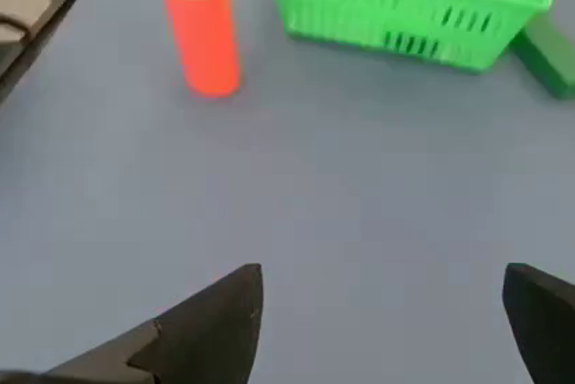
The approach-axis offset between the TCP and the block located at (560,65) is 17.6 cm.
The left/right gap between the gripper fingers and the block located at (560,65) measures 11.9 cm to the right.
